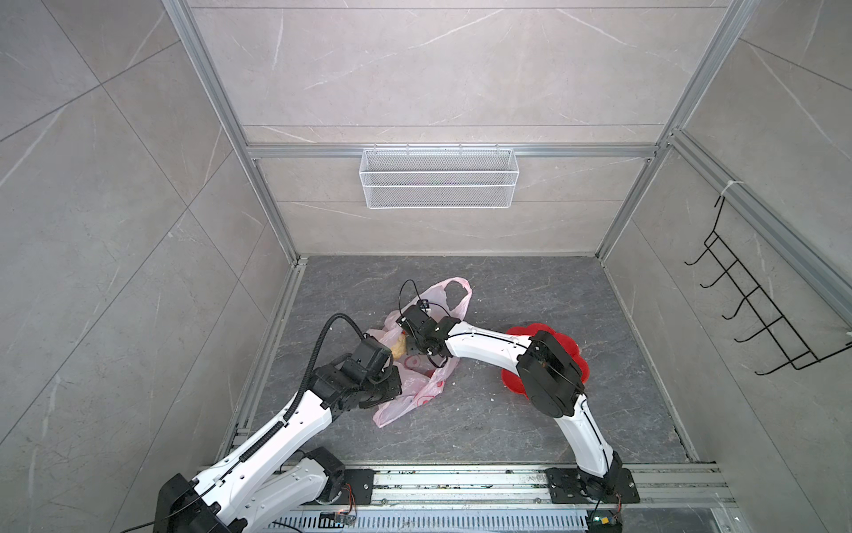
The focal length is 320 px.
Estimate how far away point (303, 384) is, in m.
0.527
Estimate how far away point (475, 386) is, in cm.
91.0
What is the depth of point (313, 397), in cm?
51.6
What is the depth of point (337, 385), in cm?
53.5
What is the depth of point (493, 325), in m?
1.041
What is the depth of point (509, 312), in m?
1.075
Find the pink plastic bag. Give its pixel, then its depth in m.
(424, 380), 0.826 m
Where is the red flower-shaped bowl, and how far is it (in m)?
(570, 345), 0.951 m
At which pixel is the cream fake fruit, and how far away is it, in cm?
(399, 349), 91.6 cm
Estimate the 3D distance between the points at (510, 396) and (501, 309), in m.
0.294
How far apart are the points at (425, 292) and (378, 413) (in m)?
0.311
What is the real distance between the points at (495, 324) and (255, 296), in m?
0.766
